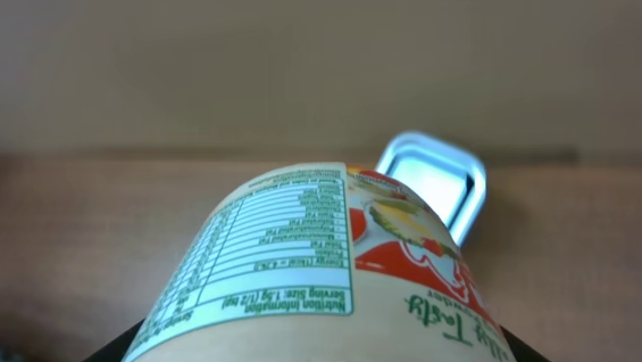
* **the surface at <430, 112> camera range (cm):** 35.0
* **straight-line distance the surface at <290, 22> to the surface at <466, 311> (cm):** 26.6
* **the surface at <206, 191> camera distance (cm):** 46.8
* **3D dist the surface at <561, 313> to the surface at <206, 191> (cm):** 39.7
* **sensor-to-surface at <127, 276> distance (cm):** 43.7
